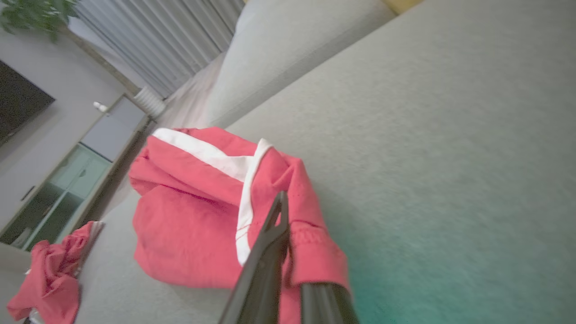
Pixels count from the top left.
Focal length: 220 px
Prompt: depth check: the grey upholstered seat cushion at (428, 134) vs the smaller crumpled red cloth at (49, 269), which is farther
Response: the smaller crumpled red cloth

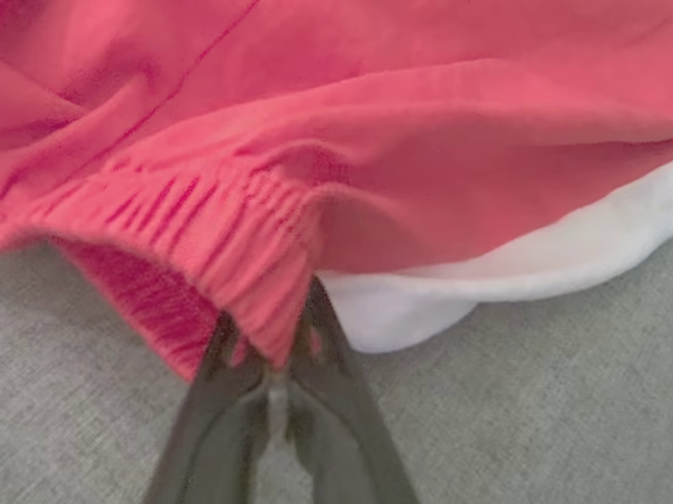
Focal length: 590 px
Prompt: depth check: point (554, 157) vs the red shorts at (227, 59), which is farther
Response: point (554, 157)

